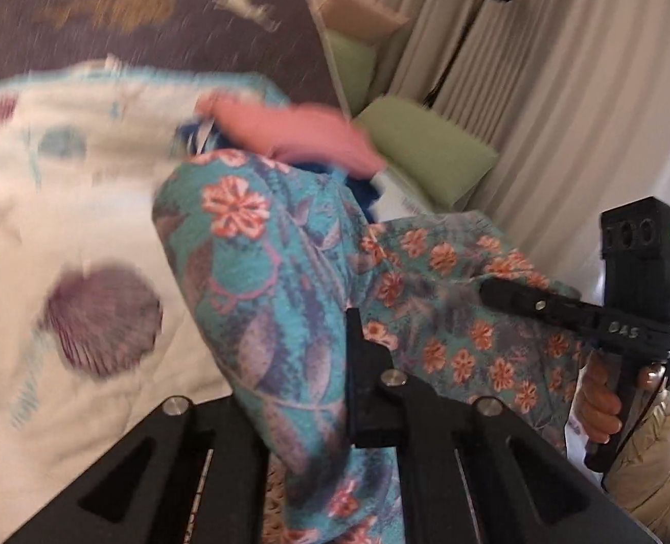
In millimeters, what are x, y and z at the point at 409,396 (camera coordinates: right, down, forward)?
(19, 32, 74)

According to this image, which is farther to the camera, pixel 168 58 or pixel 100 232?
pixel 168 58

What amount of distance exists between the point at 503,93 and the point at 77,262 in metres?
1.327

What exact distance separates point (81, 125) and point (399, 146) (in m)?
0.979

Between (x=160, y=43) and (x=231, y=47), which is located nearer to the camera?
(x=160, y=43)

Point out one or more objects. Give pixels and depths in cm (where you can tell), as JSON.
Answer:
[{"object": "shell-print quilt", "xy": [39, 223]}, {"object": "dark deer-print cover", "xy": [140, 19], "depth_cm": 53.6}]

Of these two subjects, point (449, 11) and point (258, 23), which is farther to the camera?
point (449, 11)

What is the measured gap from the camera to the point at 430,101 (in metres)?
1.195

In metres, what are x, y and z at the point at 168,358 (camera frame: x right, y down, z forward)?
(-0.122, 0.067, 0.204)

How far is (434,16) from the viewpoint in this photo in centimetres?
98.5

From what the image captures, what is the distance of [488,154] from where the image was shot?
3.117ft

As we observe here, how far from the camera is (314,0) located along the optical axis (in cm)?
96.9

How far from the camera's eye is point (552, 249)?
1.004 m

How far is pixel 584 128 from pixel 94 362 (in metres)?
1.352

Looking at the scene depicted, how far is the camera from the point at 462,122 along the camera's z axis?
1.100 m

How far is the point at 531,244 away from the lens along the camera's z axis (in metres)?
1.067

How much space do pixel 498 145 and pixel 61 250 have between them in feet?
4.313

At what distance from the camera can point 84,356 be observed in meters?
0.171
